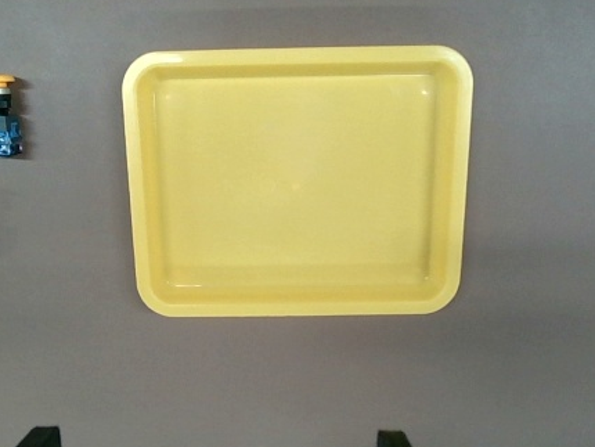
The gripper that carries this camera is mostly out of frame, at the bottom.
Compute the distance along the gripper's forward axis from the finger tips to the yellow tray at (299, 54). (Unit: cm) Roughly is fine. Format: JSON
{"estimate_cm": 36}
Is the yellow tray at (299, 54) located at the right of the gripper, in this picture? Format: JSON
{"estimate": true}
